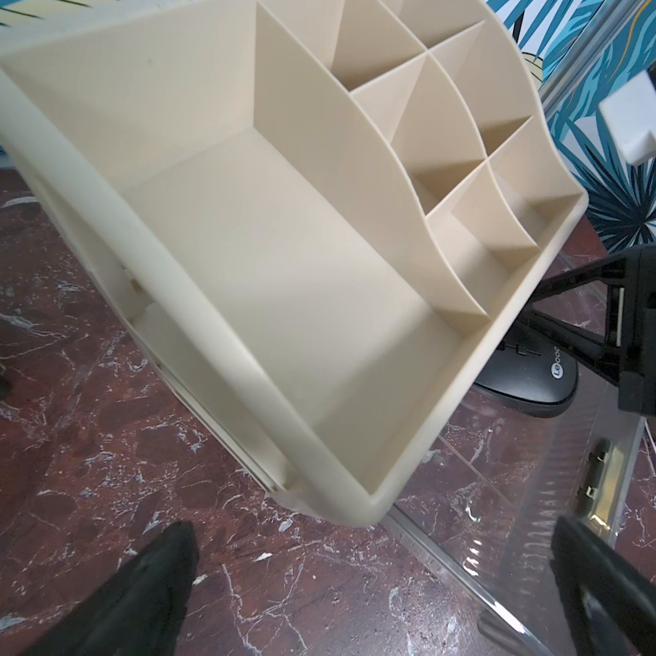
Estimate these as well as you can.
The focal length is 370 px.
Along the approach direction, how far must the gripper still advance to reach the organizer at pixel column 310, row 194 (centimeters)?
About 11.4 centimetres.
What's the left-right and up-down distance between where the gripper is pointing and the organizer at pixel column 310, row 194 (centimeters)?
Left by 2.9 centimetres and up by 6.2 centimetres.
